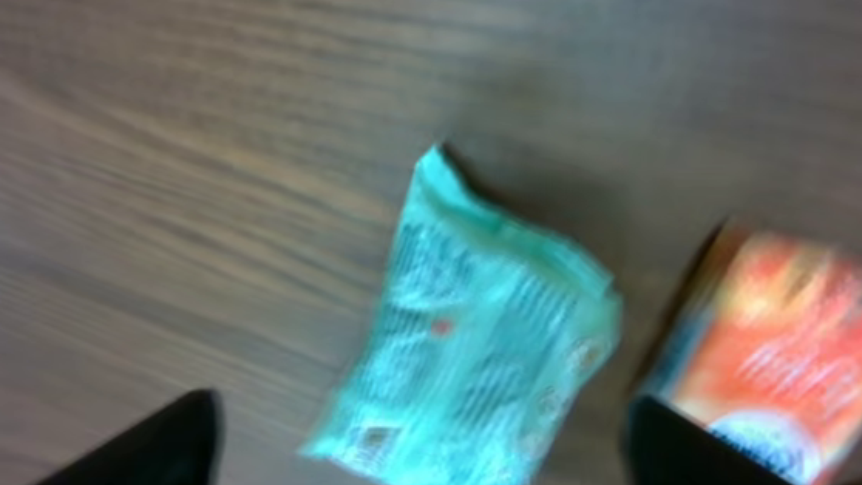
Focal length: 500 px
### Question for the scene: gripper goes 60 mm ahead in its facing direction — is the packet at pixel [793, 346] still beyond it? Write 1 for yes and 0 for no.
0

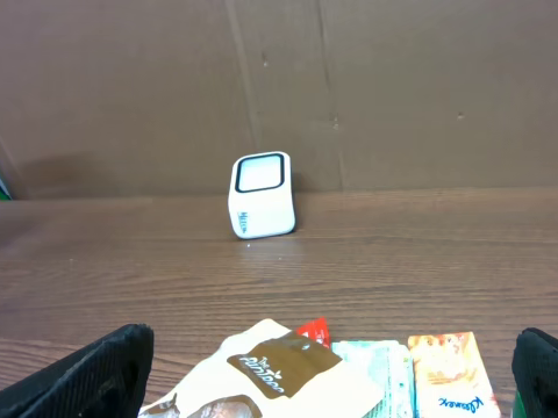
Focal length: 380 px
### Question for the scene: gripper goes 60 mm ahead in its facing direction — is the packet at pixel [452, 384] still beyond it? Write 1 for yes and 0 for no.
1

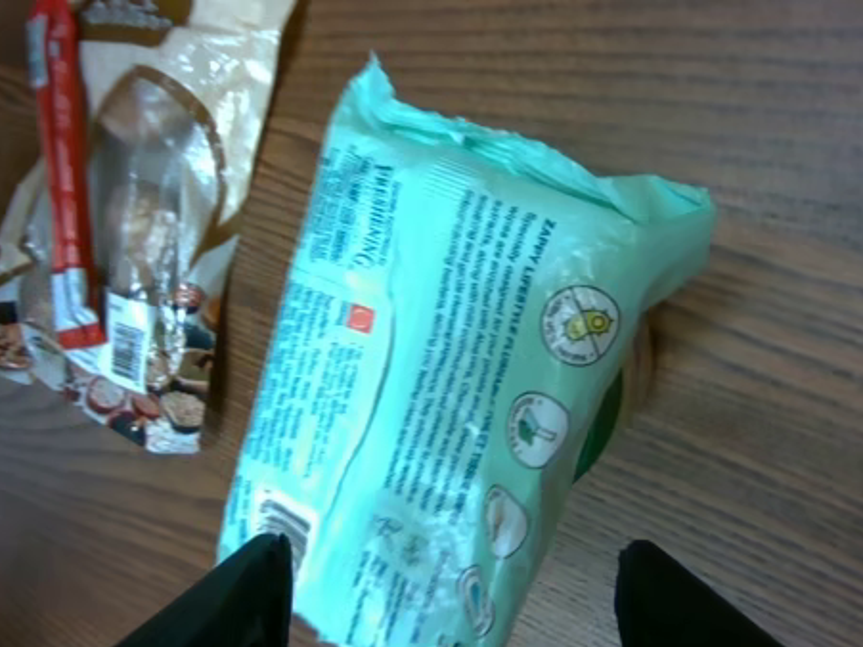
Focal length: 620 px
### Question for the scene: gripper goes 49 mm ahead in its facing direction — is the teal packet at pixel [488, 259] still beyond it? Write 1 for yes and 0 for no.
0

